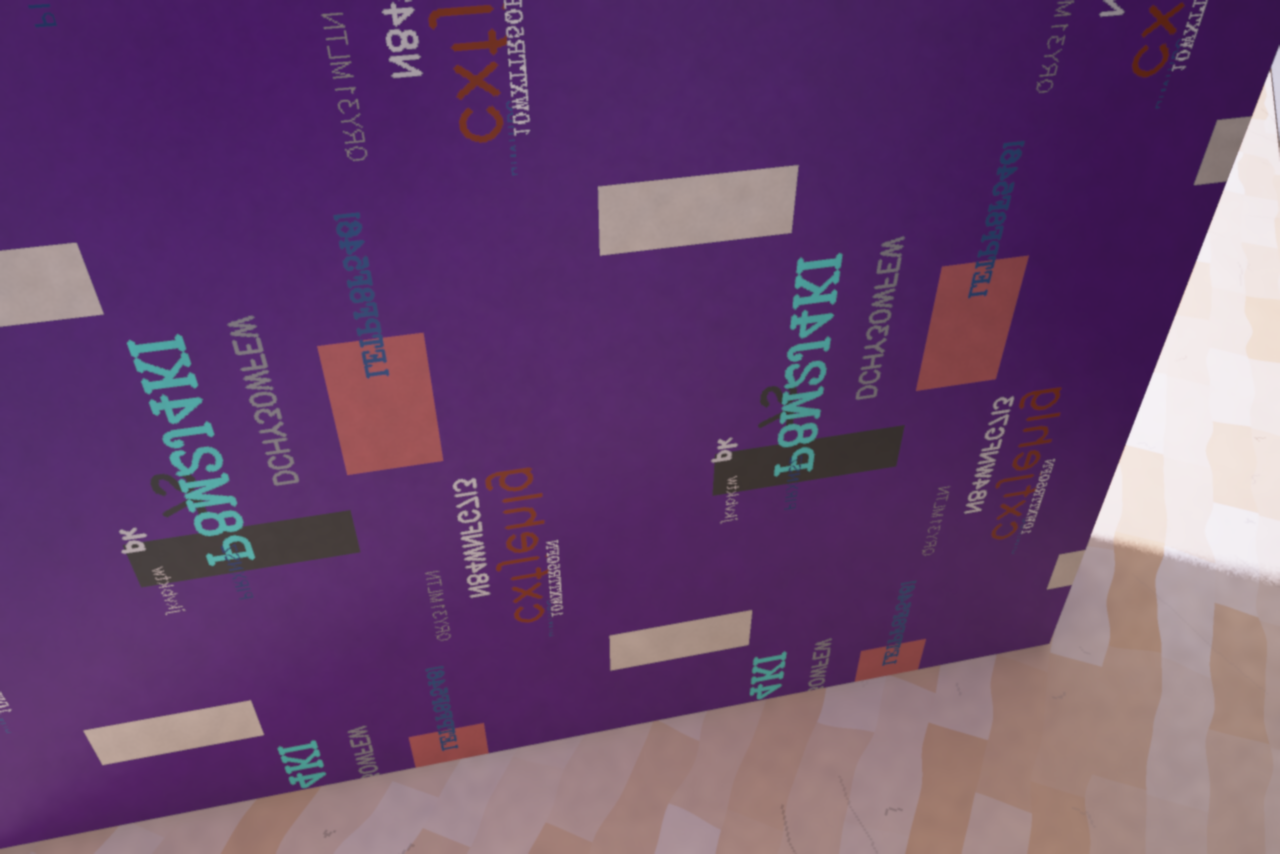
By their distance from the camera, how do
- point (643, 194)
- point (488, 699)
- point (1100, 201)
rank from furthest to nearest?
point (488, 699) → point (1100, 201) → point (643, 194)

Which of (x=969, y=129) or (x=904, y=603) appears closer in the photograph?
(x=969, y=129)

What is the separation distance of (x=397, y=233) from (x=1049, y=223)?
12.7 cm

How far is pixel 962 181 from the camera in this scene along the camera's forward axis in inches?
8.07

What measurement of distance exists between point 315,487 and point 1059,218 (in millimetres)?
157

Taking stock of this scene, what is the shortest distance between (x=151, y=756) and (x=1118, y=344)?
0.242 meters

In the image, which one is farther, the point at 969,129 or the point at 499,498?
the point at 499,498

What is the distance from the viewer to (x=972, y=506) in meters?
0.267

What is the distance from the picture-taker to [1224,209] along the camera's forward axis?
1.679ft

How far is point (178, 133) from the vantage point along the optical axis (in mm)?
167

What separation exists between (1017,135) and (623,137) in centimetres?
7.5

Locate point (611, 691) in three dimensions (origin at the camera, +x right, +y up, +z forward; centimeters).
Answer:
(-0.7, -6.8, 28.1)

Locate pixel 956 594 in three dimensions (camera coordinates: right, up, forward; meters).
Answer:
(0.084, -0.044, 0.289)

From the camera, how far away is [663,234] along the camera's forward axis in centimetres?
19.8

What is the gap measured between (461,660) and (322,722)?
3.8 cm

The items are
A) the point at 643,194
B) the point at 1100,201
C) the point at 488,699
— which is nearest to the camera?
the point at 643,194

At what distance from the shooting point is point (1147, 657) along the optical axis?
0.312 metres

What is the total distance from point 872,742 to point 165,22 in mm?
235

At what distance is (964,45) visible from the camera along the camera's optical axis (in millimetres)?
187

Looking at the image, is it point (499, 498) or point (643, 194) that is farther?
point (499, 498)

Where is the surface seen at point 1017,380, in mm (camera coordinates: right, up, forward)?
(84, 10, 242)

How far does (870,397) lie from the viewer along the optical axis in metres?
0.235

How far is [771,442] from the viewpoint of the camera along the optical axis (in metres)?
0.237
